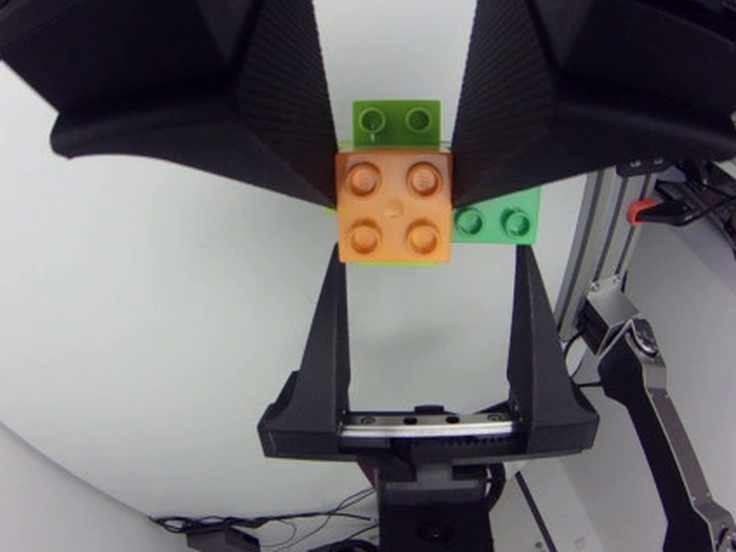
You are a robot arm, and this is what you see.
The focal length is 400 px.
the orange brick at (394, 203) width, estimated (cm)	3.3
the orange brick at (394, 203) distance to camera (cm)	10.9
